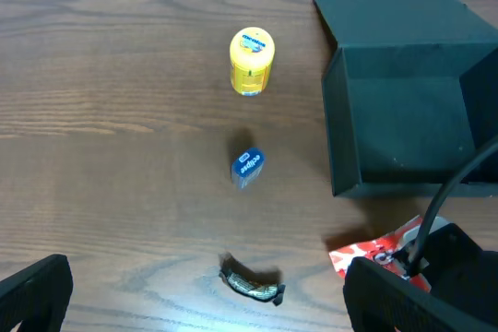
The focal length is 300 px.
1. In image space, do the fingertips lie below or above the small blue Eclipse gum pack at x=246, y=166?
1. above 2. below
2. below
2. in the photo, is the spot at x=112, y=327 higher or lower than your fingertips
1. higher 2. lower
2. lower
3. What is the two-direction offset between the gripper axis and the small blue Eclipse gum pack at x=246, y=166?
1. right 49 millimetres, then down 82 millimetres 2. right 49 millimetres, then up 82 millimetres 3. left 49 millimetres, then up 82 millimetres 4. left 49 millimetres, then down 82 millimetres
1. right 49 millimetres, then down 82 millimetres
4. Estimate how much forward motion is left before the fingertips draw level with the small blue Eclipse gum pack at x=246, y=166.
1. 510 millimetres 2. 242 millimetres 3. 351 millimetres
2. 242 millimetres
